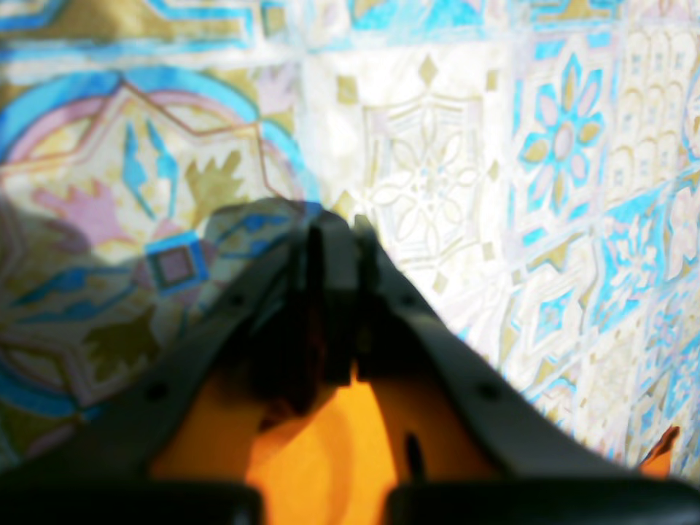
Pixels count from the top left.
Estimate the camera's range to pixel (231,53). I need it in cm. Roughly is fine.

Looks like 9 cm.

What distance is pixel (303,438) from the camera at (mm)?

Close to 124 mm.

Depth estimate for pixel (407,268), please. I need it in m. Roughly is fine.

Around 0.14 m.

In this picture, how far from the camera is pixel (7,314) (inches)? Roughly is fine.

It's about 3 in away.

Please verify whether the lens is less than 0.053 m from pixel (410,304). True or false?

false

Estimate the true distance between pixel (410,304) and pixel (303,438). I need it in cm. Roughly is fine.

~7 cm

